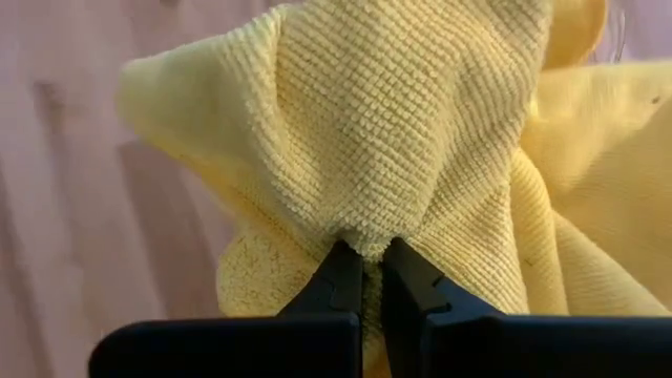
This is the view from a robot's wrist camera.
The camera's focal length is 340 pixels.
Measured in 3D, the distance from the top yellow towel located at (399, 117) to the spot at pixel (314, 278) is 4 centimeters.
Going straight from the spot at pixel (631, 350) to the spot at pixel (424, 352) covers 3 centimeters.
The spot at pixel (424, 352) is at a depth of 6 centimeters.
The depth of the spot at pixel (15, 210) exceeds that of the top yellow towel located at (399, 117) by 16 centimeters.
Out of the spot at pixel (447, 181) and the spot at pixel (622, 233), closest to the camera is the spot at pixel (447, 181).
